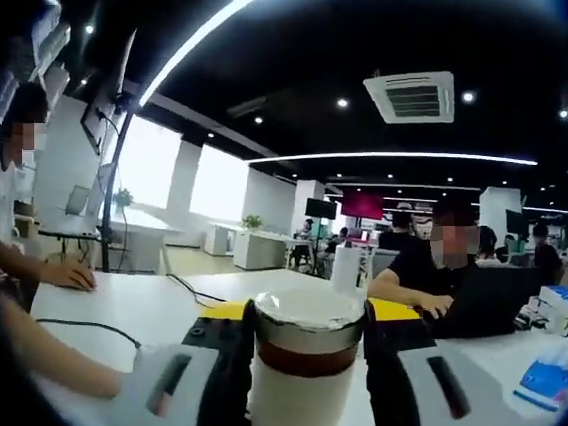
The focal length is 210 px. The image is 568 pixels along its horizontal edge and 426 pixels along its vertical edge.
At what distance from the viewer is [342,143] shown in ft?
13.740

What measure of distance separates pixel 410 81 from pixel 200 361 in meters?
2.491

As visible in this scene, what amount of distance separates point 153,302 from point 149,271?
7.811 ft

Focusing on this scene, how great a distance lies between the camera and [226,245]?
466.5cm

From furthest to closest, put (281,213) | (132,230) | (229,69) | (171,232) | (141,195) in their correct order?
(281,213), (141,195), (229,69), (171,232), (132,230)

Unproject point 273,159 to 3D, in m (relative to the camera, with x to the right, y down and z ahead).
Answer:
(-0.291, -1.417, 5.490)

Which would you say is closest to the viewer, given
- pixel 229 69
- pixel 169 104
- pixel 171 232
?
pixel 171 232

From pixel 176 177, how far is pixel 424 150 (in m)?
5.444

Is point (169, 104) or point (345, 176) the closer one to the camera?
point (169, 104)

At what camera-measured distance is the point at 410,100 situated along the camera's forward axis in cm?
189.8

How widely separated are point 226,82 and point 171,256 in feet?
10.479

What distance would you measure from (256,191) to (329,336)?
6.294 meters

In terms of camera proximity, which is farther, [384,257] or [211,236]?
[211,236]

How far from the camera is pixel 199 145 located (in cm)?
493.2

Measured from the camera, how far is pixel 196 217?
489.7 centimetres

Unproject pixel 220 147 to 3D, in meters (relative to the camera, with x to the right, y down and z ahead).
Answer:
(-1.760, -1.760, 5.391)

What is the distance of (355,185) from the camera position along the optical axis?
20.213 feet

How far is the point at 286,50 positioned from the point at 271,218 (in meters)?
5.133

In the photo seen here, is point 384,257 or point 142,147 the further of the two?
point 142,147

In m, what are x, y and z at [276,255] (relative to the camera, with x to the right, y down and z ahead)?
(-0.161, 0.873, 4.295)

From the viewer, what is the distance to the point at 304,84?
258.6 cm

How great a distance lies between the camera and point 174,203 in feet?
14.569

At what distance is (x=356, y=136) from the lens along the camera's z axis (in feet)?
12.312
